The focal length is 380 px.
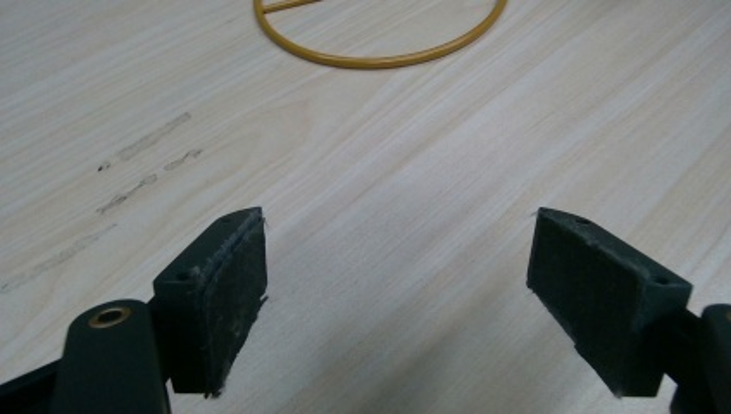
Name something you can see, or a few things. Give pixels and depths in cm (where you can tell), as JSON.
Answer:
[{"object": "yellow wire ring", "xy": [380, 59]}, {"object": "pale wooden table", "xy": [414, 173], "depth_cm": 16.6}]

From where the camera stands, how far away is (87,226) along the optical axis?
0.17 meters

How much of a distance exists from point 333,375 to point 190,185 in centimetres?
10.9

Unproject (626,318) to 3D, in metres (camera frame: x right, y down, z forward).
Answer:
(0.048, 0.020, 0.068)

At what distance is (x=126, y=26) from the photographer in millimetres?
245

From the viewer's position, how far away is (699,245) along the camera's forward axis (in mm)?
137

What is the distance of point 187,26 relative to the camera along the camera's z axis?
238mm

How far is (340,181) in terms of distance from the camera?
0.17 m

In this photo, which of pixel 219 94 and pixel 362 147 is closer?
pixel 362 147

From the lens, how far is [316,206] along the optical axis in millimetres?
163

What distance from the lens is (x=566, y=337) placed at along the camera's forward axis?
0.13 metres

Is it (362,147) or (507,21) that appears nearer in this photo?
(362,147)

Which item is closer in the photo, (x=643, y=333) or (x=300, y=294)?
(x=643, y=333)

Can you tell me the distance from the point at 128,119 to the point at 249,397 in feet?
0.53

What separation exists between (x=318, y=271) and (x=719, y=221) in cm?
15.4

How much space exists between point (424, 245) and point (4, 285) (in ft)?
0.59

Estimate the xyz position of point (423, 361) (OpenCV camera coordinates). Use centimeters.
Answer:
(2.0, 5.3, 12.8)

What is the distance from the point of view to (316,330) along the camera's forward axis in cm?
13.7
